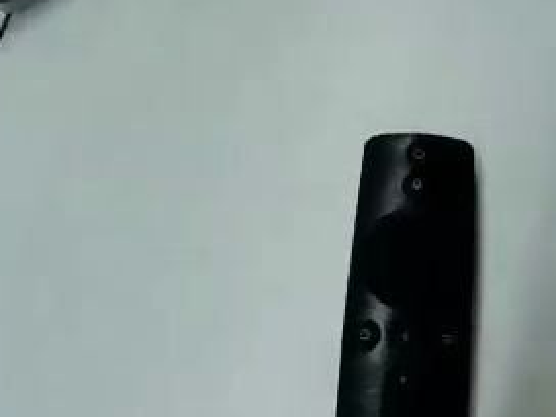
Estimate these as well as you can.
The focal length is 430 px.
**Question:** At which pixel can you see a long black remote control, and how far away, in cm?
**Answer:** (397, 358), 10.6 cm

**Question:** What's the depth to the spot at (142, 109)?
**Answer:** ~21.5 cm

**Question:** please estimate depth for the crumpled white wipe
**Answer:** No crumpled white wipe in view

